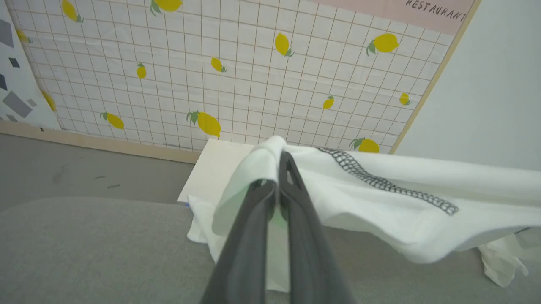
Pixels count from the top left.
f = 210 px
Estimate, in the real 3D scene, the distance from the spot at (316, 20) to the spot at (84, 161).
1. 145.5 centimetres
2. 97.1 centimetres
2
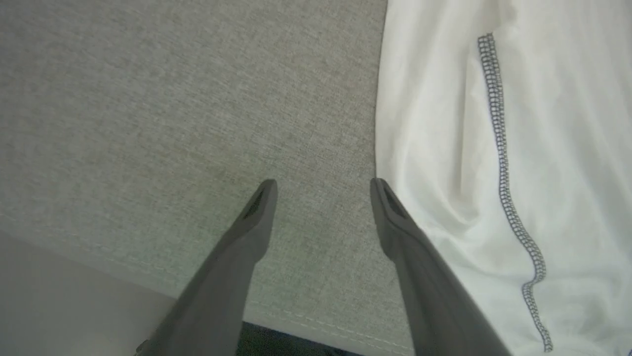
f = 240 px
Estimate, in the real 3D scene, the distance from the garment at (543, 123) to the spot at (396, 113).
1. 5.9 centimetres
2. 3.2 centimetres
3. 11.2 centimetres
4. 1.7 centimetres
3
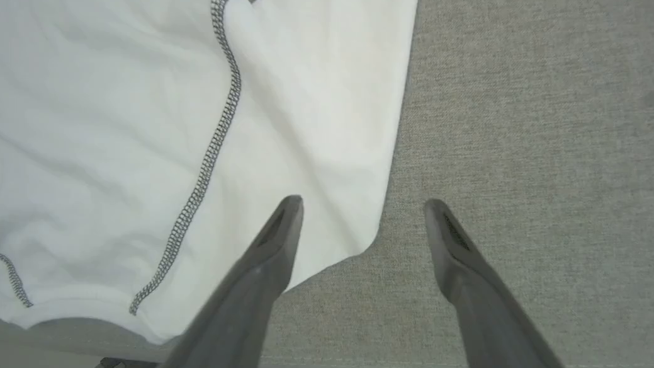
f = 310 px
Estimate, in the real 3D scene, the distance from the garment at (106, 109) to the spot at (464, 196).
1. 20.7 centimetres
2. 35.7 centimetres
1
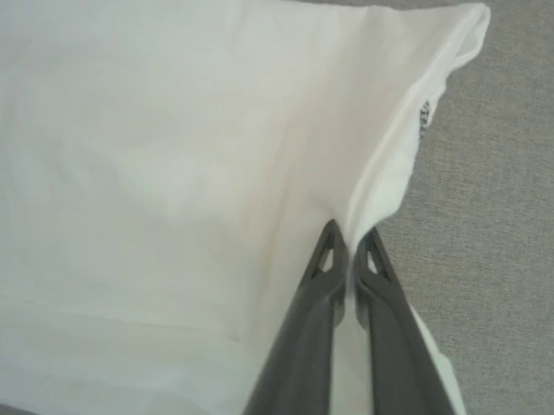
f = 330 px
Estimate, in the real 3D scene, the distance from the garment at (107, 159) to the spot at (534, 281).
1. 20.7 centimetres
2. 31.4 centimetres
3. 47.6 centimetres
1
